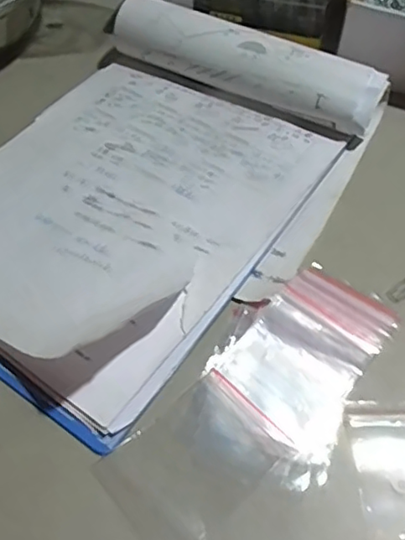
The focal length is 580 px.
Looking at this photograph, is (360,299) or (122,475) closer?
(122,475)

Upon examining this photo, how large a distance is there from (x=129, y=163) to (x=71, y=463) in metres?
0.224

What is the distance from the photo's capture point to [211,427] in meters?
0.308

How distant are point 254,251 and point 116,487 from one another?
16.6 cm

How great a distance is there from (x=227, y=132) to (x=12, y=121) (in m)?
0.208

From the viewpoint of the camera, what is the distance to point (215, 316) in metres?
0.350

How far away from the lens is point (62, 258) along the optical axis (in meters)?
0.374

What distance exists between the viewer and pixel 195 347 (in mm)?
335

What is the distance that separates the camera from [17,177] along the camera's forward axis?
0.425 m

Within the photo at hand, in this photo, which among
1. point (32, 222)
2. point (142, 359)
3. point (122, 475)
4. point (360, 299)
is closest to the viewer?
point (122, 475)

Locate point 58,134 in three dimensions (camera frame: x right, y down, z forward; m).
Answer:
(-0.116, -0.109, 0.456)

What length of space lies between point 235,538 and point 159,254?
0.555 ft

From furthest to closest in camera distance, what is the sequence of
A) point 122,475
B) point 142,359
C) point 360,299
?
1. point 360,299
2. point 142,359
3. point 122,475

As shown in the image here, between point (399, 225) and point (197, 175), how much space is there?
14.2cm

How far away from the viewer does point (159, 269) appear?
0.362m

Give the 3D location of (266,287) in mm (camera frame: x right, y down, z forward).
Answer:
(39, 10, 362)

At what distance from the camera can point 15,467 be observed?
299 mm

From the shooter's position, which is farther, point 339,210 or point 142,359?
point 339,210

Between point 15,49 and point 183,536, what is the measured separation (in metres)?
0.450

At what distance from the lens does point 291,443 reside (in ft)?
1.000

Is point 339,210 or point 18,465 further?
point 339,210

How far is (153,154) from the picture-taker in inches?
17.09

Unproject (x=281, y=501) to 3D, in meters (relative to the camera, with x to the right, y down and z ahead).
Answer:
(0.038, 0.113, 0.292)
